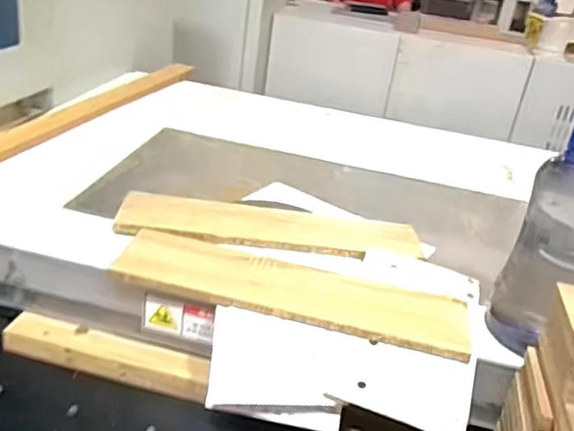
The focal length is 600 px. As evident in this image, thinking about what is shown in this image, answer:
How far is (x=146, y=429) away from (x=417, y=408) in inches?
10.29

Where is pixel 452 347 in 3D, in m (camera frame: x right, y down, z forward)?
(0.159, 0.127, 0.578)

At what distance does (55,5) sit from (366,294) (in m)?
0.695

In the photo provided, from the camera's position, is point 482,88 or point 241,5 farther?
point 482,88

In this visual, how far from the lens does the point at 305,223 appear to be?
0.727 meters

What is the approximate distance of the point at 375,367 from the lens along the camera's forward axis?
1.854 ft

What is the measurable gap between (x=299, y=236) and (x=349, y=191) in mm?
235

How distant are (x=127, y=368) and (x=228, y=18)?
59.12 inches

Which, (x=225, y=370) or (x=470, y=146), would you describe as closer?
(x=225, y=370)

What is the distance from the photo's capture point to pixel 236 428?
0.600 m

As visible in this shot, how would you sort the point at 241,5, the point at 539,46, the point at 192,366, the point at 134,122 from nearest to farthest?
the point at 192,366
the point at 134,122
the point at 241,5
the point at 539,46

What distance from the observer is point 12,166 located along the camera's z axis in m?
0.834

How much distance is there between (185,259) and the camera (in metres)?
0.639

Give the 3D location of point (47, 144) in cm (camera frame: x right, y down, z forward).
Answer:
(-35.9, -10.6, 90.2)

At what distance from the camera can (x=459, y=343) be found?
0.583 meters

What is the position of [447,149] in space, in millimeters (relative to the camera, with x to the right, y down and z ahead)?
(293, -121, 1098)

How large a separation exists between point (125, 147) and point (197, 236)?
355 millimetres

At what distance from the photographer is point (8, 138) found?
88.0cm

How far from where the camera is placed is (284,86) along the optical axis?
2218 mm

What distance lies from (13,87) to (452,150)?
74.4cm

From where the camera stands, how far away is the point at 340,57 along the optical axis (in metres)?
2.202

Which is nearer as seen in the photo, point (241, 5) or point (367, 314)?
point (367, 314)

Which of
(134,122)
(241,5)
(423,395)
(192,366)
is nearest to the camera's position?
(423,395)
